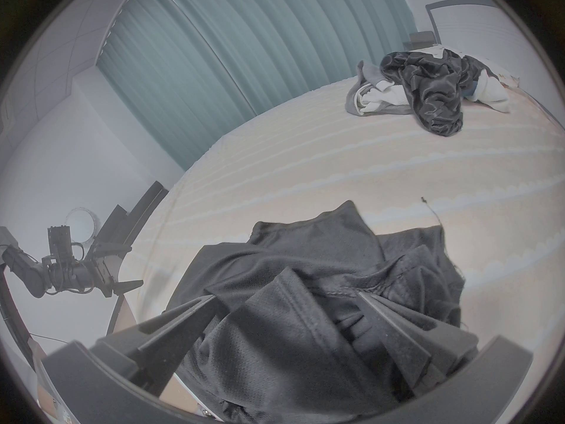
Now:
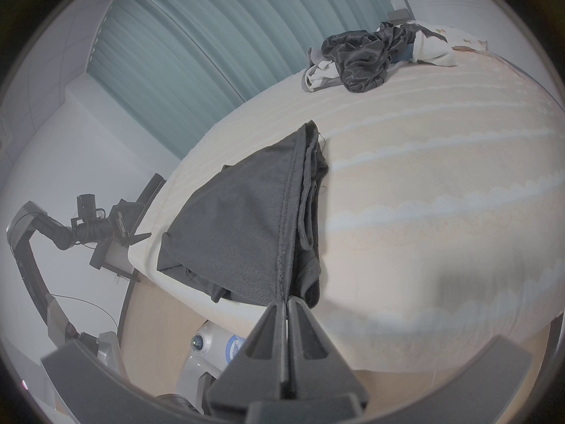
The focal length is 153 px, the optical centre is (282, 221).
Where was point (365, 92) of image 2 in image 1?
[448, 136]
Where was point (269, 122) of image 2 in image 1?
[310, 149]
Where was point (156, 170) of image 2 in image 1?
[157, 178]
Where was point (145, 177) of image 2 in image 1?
[145, 184]
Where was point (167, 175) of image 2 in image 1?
[168, 186]
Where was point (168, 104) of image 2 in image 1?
[175, 110]
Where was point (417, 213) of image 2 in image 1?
out of view
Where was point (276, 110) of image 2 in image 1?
[315, 134]
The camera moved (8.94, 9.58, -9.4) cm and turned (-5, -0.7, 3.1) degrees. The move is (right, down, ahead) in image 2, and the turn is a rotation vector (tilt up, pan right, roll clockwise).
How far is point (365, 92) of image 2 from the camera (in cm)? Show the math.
Same point in image 1: (448, 136)
Lens distortion: too large to triangulate
Depth by eye ≈ 22.0 cm
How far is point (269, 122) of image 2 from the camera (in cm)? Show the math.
Same point in image 1: (310, 149)
Lens distortion: too large to triangulate
Depth by eye ≈ 37.6 cm
